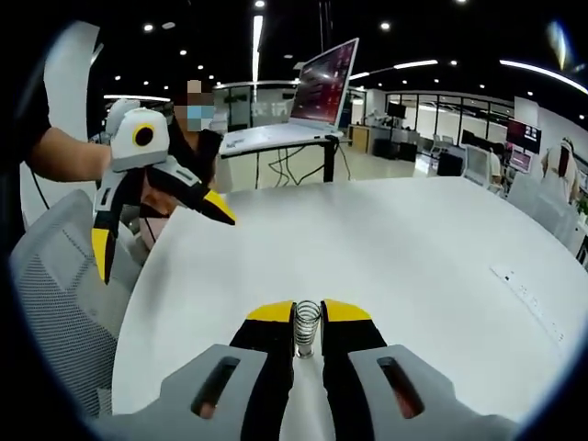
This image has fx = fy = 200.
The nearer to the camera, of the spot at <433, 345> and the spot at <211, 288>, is the spot at <433, 345>.
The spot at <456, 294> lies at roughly 19.2 centimeters from the camera.
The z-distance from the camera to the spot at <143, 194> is 20.2 centimeters.
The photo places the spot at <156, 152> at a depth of 17.0 centimeters.
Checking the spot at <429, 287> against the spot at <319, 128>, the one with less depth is the spot at <429, 287>.
